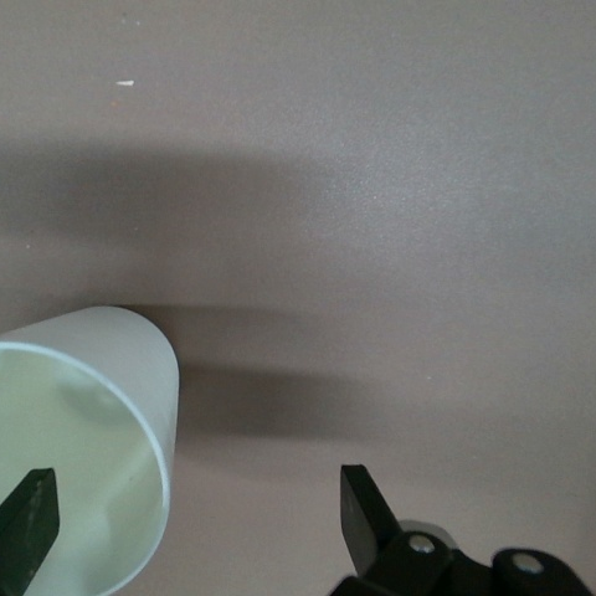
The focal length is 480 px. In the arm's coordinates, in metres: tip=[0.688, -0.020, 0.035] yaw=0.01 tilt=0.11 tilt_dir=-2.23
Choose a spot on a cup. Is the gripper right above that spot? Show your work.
Cup: at (71, 394)
Spot straight below the gripper: (209, 423)
Offset right in the image ≈ -0.059 m
Offset up in the image ≈ 0.013 m
Image right, in the arm's axes = (cos(yaw), sin(yaw)) = (cos(0.01), sin(0.01)) = (1.000, 0.010)
Image up, in the arm's axes = (-sin(yaw), cos(yaw)) = (-0.010, 1.000)
Move = offset right · image right + offset up · image up = -0.059 · (1.000, 0.010) + 0.013 · (-0.010, 1.000) = (-0.059, 0.012) m
Target = tip + move = (0.688, -0.020) + (-0.059, 0.012) = (0.629, -0.008) m
Length of the move = √((-0.059)² + 0.012²) = 0.060 m
Lined up (within 0.02 m)? 0.060 ≥ 0.02, so no
